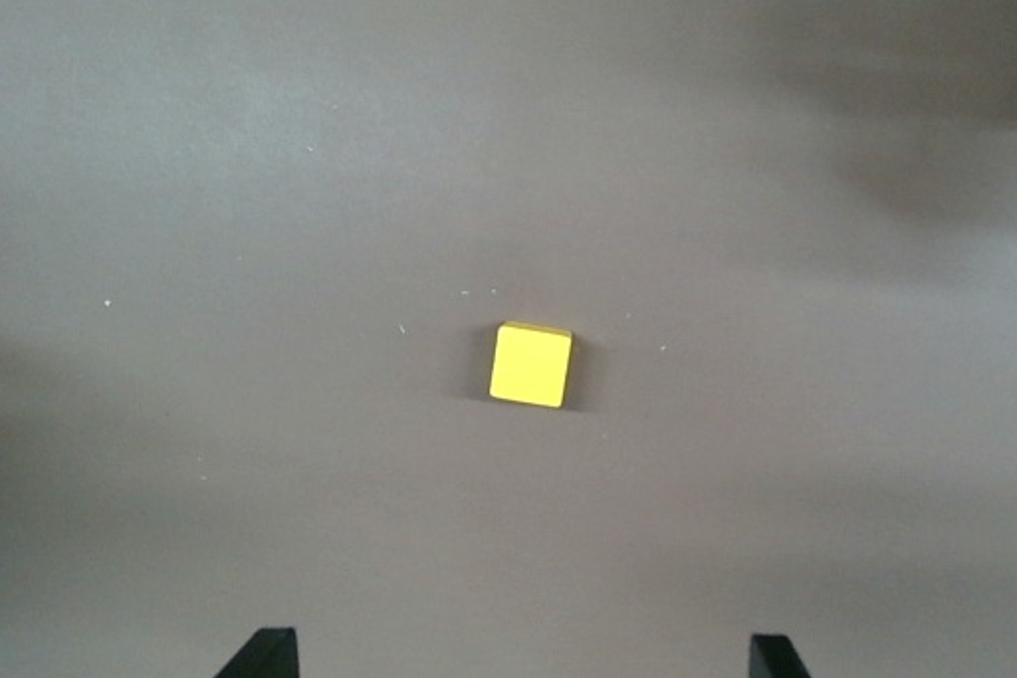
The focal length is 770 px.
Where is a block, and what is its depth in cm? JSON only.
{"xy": [532, 365], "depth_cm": 51.9}
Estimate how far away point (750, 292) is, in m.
0.559
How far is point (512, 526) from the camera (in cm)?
58.8
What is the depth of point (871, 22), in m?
0.530
